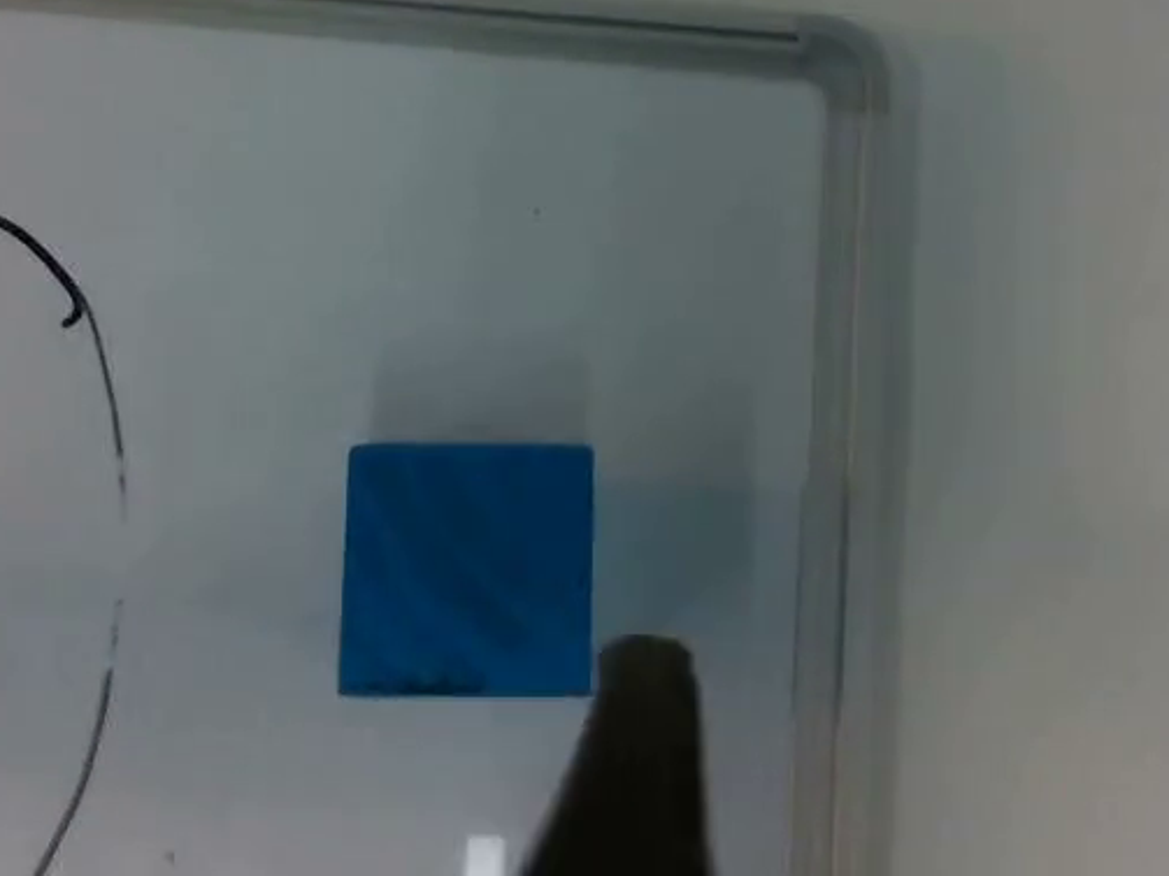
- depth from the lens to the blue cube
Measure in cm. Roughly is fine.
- around 28 centimeters
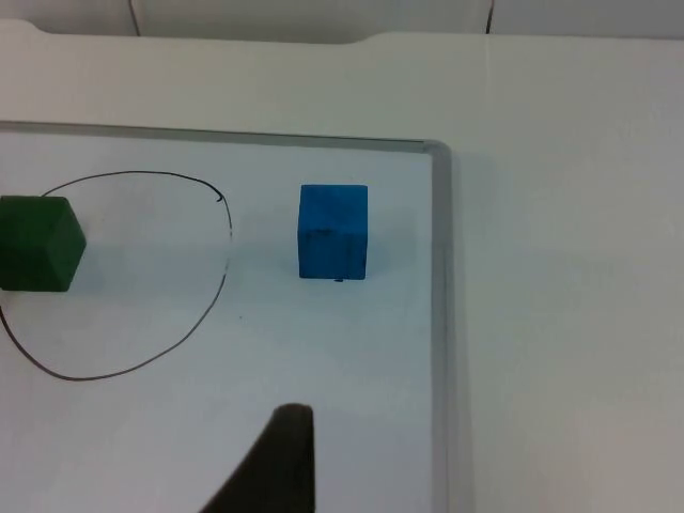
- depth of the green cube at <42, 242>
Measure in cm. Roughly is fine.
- around 44 centimeters
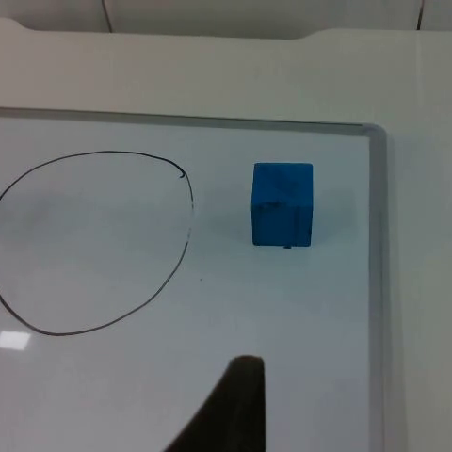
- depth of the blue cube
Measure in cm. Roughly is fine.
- around 45 centimeters
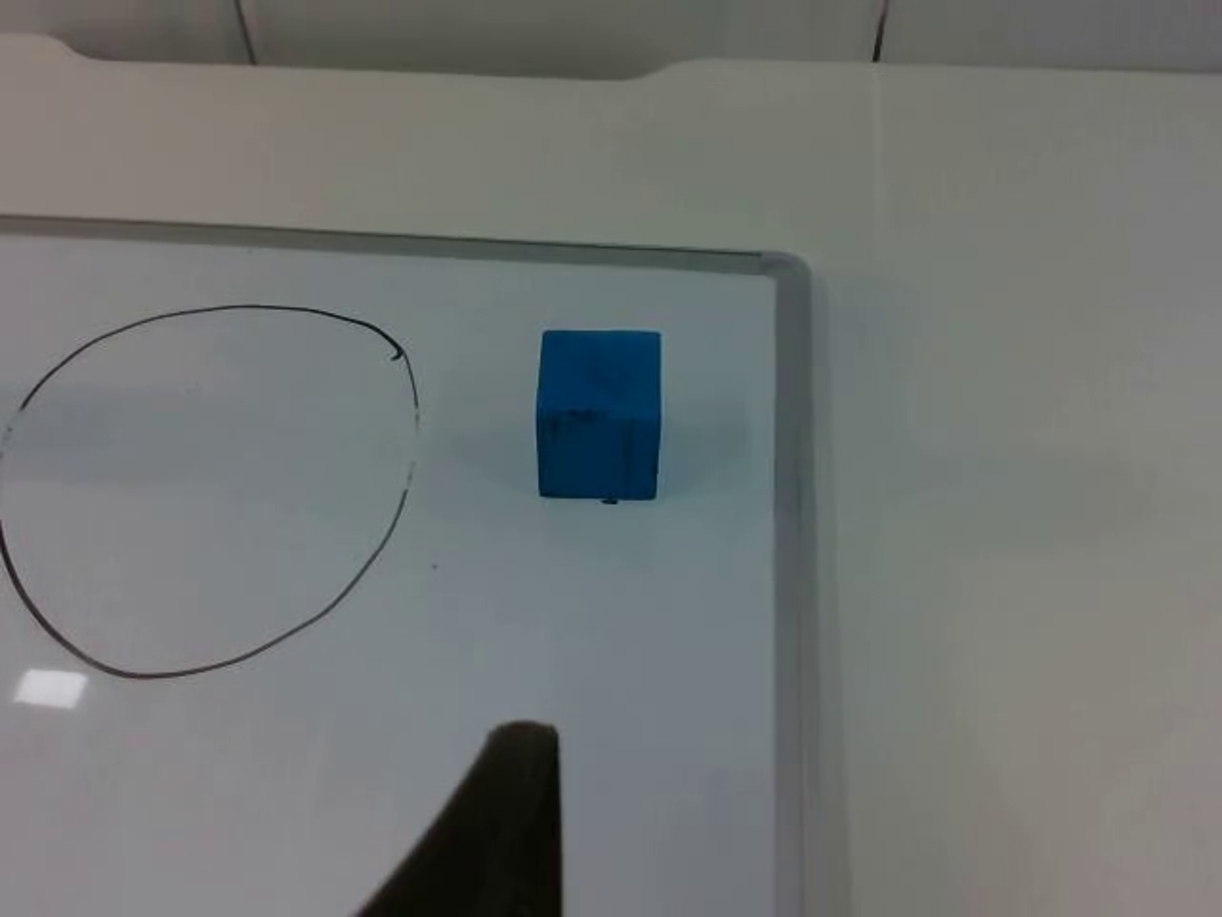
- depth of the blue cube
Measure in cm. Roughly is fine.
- around 45 centimeters
